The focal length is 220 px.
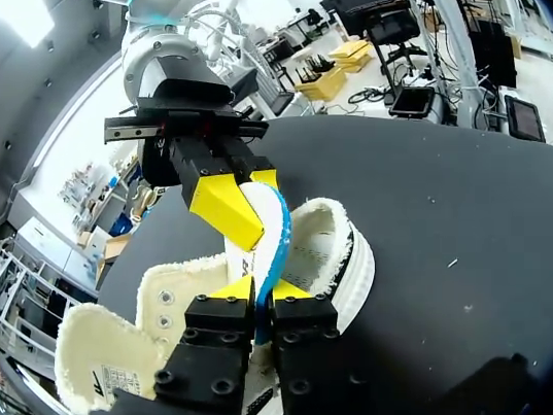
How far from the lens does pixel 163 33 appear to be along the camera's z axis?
0.163m

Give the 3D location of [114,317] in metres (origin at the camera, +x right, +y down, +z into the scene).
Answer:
(-0.093, 0.067, 0.089)

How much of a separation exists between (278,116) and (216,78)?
1.573 m

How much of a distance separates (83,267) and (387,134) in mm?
4248

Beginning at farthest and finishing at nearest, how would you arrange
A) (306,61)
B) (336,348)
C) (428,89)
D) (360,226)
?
(306,61)
(428,89)
(360,226)
(336,348)

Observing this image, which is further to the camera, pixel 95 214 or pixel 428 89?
pixel 95 214

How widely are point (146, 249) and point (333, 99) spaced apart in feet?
6.980

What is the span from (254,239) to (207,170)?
0.043 metres

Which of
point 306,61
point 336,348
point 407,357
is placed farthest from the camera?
point 306,61

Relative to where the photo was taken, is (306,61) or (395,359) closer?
(395,359)

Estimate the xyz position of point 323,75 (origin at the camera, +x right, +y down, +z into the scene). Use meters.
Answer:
(0.490, -1.296, 1.840)

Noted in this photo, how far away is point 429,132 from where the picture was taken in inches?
6.90

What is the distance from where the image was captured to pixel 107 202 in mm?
3439

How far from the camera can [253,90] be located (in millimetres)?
1248

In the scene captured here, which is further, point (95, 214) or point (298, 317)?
point (95, 214)

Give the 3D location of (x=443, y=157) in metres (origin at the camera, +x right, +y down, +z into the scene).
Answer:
(0.154, -0.044, 0.153)

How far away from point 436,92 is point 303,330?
1.169m

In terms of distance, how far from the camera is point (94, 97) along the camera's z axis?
292.3 cm

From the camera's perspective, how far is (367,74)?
6.203ft

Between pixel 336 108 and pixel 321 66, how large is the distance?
57.2cm

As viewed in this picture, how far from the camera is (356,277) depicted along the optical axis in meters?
0.128

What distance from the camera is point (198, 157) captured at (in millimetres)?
114

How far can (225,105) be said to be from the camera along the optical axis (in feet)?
0.500
